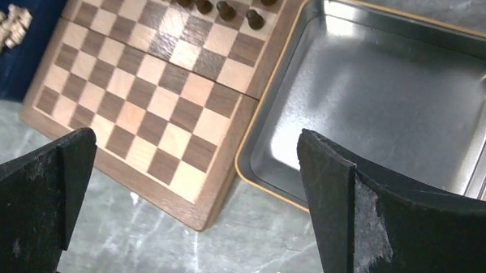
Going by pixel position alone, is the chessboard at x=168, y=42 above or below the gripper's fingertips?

above

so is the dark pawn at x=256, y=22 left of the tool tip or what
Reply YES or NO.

NO

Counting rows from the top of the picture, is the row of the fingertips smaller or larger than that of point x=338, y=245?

smaller

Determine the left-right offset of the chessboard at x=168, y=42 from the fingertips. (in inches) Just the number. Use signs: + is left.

+1.6

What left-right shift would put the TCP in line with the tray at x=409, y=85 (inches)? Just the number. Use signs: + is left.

-7.5

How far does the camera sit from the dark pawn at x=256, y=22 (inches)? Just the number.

13.7

